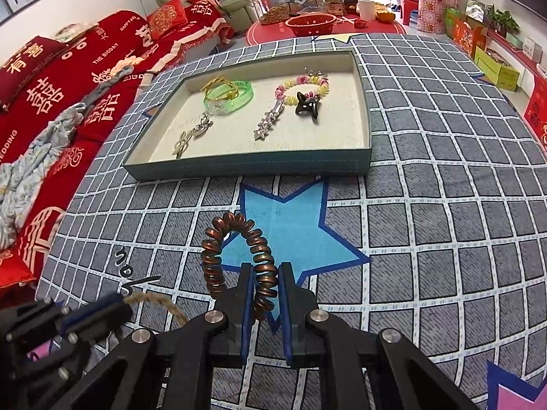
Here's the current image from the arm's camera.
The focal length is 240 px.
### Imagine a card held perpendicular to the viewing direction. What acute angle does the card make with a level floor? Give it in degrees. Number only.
35

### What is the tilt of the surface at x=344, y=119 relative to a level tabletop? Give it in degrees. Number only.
2

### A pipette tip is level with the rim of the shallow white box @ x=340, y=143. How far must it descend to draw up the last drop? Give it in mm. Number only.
30

